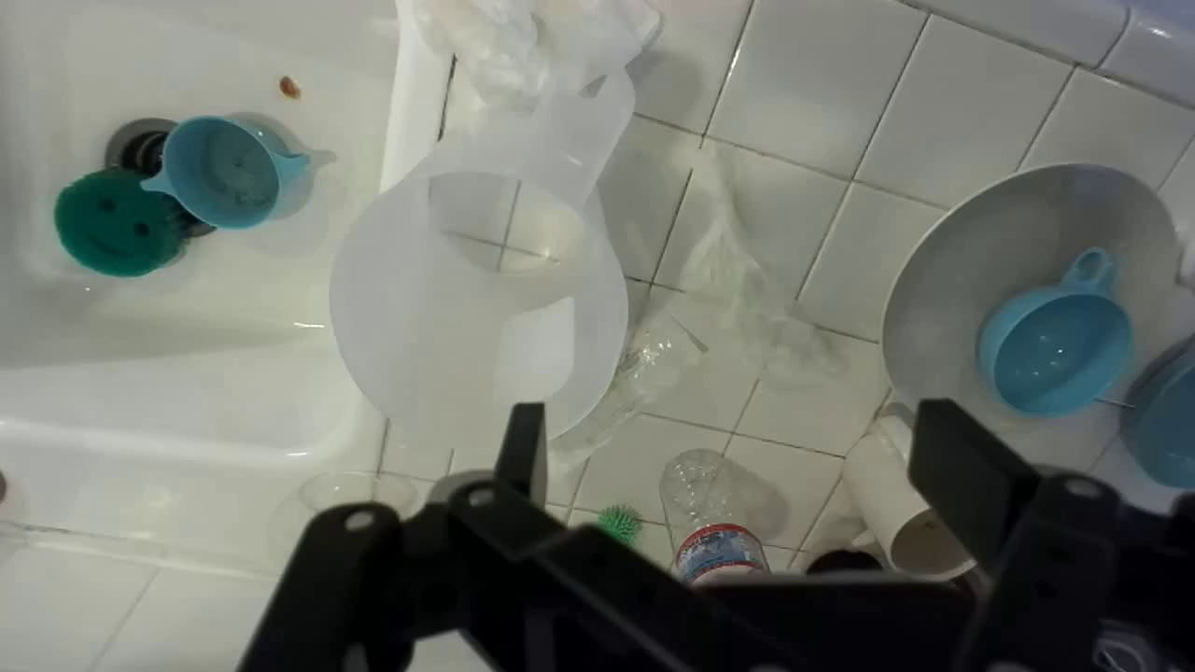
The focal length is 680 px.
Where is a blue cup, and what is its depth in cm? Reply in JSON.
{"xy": [1055, 351], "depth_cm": 55.3}
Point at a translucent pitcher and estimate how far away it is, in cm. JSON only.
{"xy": [477, 309], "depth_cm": 51.8}
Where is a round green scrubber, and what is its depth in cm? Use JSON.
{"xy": [116, 224], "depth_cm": 63.7}
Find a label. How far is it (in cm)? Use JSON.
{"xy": [714, 523], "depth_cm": 52.3}
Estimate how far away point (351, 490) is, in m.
0.590
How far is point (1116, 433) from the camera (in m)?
0.606
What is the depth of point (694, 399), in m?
0.568
